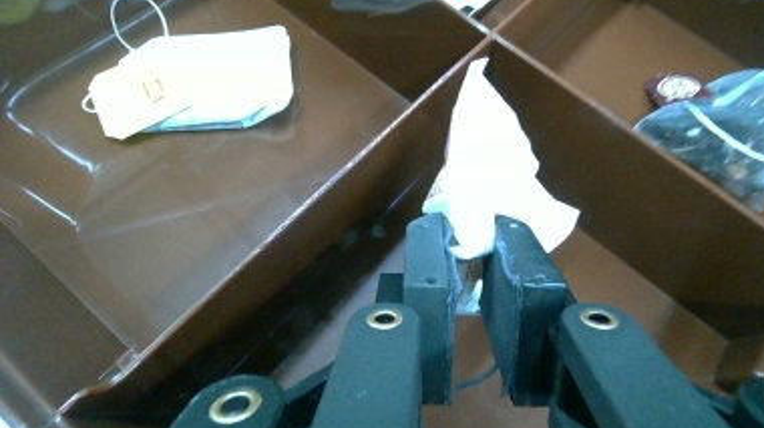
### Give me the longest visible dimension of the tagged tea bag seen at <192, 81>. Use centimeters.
~6.7 cm

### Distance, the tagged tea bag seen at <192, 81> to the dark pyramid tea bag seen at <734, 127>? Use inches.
~7.6 in

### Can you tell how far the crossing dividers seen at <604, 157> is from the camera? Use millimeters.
~127 mm

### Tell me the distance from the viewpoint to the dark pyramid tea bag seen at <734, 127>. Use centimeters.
~15.7 cm

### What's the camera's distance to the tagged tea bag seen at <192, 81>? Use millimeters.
~148 mm

